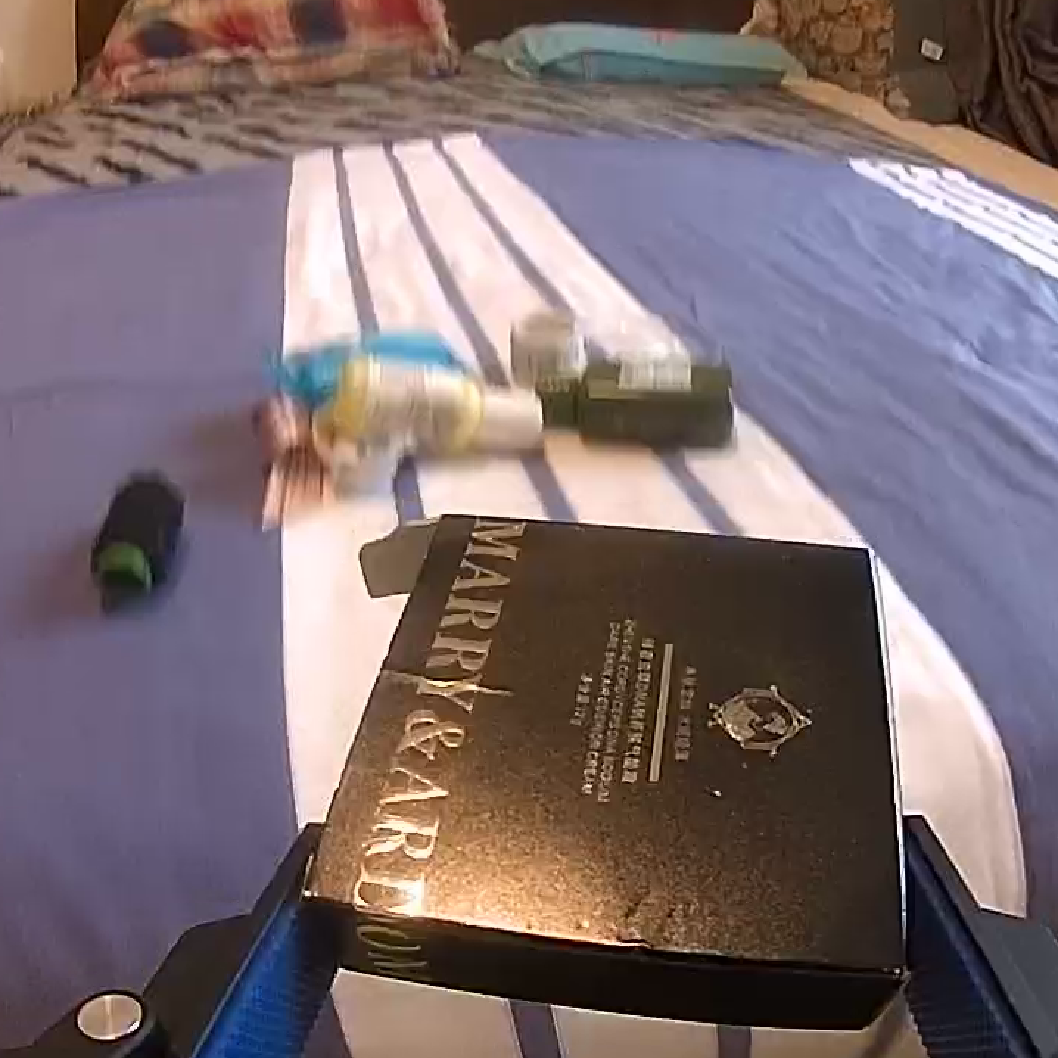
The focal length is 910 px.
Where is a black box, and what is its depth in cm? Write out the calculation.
Location: (619, 774)
Edges: (352, 747), (897, 795)
Span in the image = sqrt((897 - 352)**2 + (795 - 747)**2) = 547 px
Physical span ~ 6.8 cm
Distance from the camera = focal length * physical span / span in the image = 910 * 6.8 / 547 = 11.3 cm
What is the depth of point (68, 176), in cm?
82.5
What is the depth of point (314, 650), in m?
0.259
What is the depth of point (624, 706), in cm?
11.5
